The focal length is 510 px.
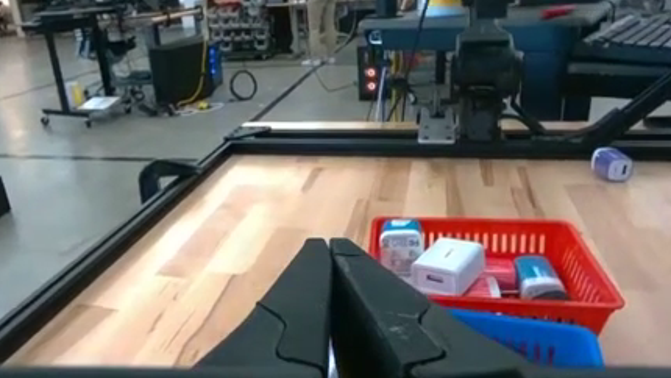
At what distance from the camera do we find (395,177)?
0.66 meters

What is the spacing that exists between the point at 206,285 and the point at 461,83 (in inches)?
16.98

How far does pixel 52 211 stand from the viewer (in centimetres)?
250.2

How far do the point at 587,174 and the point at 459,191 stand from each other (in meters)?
0.16

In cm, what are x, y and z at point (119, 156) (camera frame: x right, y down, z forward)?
(-141.5, -20.9, 316.7)

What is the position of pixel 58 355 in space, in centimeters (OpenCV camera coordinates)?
(-20.9, 12.6, 36.4)

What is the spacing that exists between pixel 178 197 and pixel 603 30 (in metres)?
0.89

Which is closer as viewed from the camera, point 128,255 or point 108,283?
point 108,283

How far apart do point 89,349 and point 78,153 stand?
330.8 centimetres

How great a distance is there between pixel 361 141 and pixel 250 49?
177.88 inches

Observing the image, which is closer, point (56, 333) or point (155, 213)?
point (56, 333)

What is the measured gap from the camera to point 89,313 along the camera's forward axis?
412 mm

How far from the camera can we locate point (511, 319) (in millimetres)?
305

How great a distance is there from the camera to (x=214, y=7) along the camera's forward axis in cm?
475.4

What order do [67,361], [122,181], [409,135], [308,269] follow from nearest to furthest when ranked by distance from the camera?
[308,269] < [67,361] < [409,135] < [122,181]

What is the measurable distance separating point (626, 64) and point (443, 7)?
1.111ft

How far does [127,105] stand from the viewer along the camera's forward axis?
4.16 m

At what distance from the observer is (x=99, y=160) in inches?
124.43

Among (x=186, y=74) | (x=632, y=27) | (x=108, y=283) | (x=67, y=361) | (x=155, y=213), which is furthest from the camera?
(x=186, y=74)

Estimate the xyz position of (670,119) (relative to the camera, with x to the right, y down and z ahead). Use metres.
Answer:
(0.477, -0.101, 0.770)

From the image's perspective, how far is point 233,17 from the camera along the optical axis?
480.2cm

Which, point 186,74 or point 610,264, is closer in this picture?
point 610,264

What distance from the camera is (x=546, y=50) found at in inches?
37.24
